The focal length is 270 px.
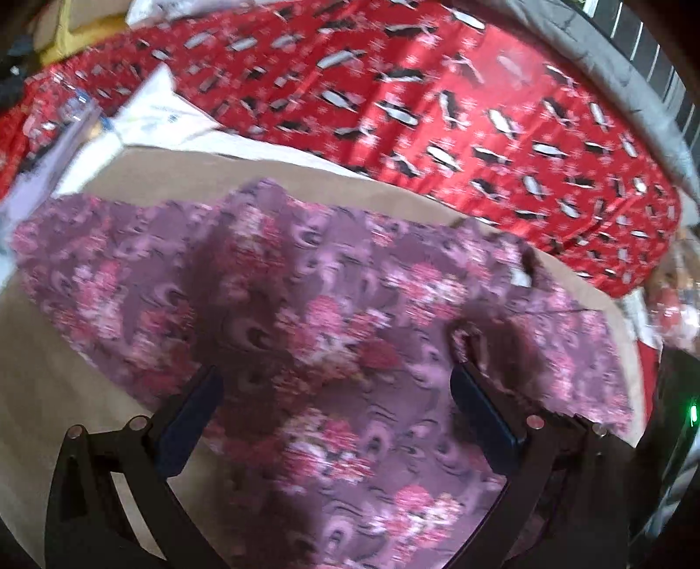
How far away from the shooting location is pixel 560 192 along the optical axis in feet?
0.934

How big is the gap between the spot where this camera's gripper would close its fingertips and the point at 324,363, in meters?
0.032

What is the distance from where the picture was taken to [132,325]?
0.133 meters

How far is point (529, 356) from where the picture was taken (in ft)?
0.641

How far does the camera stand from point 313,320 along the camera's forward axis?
17.3cm

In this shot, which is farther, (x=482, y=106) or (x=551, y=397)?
(x=482, y=106)

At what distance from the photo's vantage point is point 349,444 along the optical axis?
0.133 meters

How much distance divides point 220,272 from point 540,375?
0.278m

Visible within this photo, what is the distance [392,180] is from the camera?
1.216 feet

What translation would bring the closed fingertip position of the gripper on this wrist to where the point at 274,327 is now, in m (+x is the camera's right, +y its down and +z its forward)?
(-0.038, -0.010, 0.027)

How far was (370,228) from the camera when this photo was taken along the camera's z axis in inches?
8.57

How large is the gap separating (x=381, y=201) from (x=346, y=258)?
89 millimetres

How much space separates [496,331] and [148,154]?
415 millimetres

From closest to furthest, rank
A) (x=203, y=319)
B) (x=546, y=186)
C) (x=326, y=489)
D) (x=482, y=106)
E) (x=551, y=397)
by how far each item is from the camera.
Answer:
(x=326, y=489)
(x=203, y=319)
(x=551, y=397)
(x=482, y=106)
(x=546, y=186)

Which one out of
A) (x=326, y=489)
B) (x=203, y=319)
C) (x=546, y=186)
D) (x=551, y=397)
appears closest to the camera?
(x=326, y=489)

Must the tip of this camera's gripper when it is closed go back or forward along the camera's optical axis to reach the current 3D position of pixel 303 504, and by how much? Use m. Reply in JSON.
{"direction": "back", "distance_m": 0.023}

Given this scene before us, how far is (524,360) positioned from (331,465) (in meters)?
0.186

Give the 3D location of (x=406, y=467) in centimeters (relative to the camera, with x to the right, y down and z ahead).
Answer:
(4.1, 10.9, 13.2)

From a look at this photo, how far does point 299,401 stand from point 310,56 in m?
0.372

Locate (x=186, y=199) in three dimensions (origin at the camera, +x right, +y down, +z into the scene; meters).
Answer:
(-0.137, -0.079, 0.207)

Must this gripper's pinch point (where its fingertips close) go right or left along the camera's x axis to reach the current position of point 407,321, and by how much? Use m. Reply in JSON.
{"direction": "right", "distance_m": 0.051}

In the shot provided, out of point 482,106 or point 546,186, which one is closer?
point 482,106

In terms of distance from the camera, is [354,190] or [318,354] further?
[354,190]

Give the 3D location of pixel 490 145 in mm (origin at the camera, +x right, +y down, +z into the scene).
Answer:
(204, -188, 282)

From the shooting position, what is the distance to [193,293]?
149 mm

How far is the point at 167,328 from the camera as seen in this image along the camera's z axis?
137 mm

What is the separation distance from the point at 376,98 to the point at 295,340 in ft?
1.004
